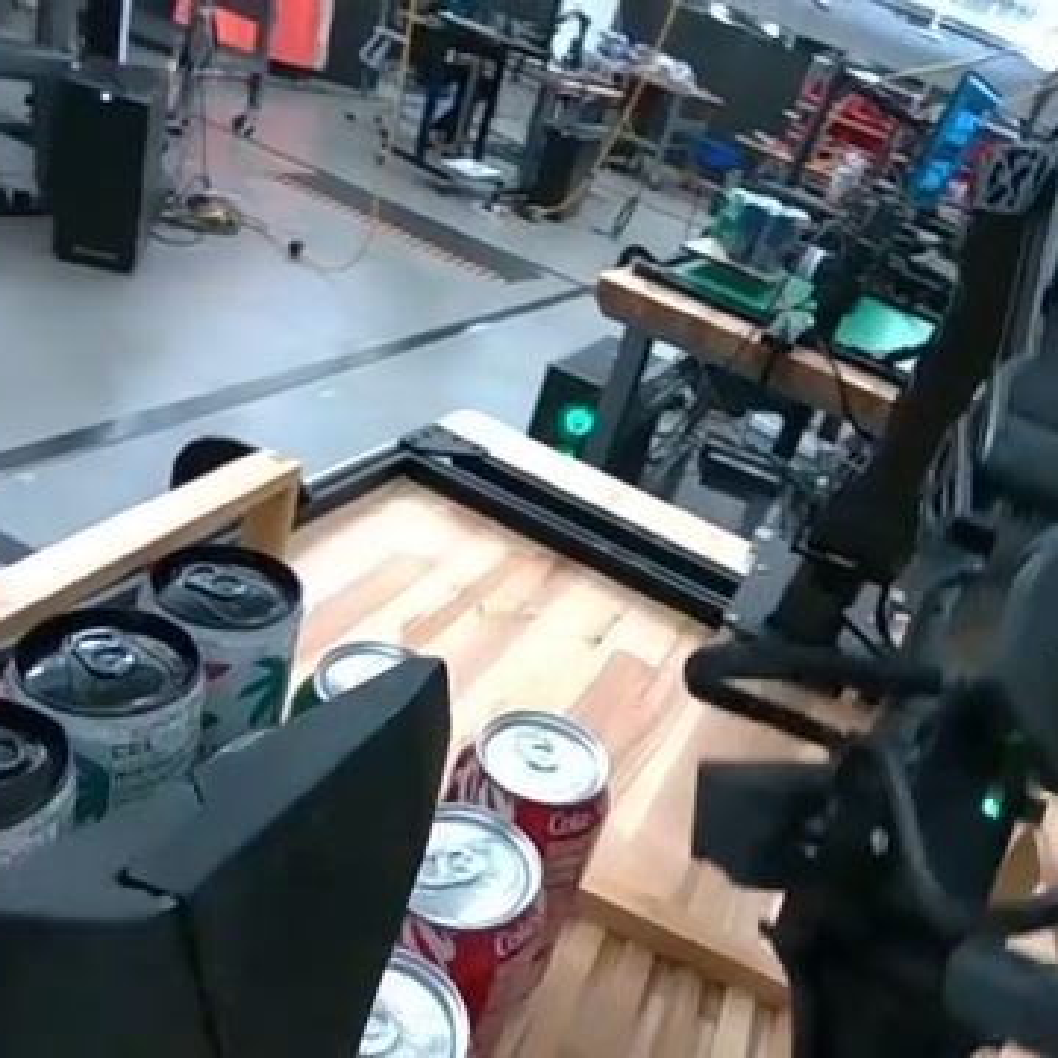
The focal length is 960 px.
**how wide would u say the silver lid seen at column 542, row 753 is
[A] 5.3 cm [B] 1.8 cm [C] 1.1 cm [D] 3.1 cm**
[A]

